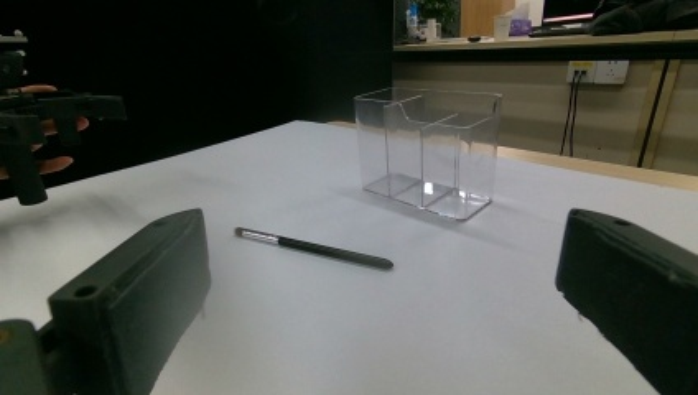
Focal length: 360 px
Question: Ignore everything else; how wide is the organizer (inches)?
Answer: 5.2 inches

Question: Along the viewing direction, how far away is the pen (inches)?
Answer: 10.6 inches

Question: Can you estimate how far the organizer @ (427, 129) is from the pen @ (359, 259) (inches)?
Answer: 4.8 inches

